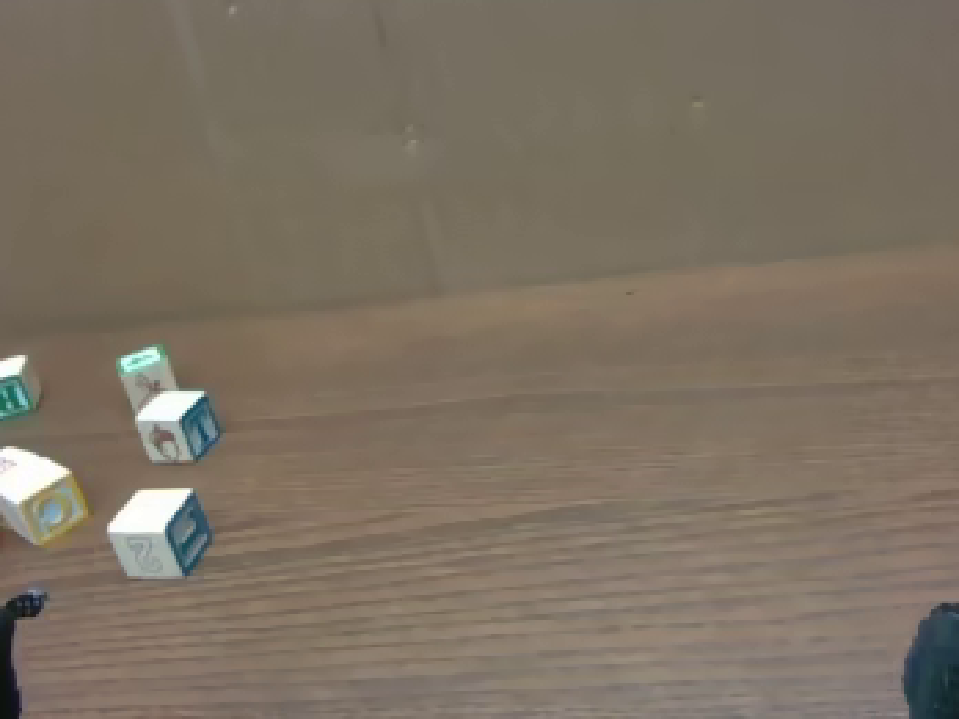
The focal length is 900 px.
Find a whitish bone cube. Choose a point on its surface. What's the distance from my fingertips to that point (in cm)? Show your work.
Where the fingertips would meet: at (480, 646), depth: about 9.5 cm
Whitish bone cube: at (163, 538), depth: about 40.1 cm
Ahead = object depth - fingertip depth = 40.1 - 9.5 = 30.6 cm
Right of the fingertips: about -14.3 cm
Down from the fingertips: about 6.4 cm
Distance = sqrt(ahead^2 + right^2 + down^2) = sqrt(30.6^2 + (-14.3)^2 + 6.4^2) = 34.4 cm
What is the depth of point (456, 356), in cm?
56.9
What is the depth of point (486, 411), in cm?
49.8
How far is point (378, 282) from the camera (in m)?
0.659
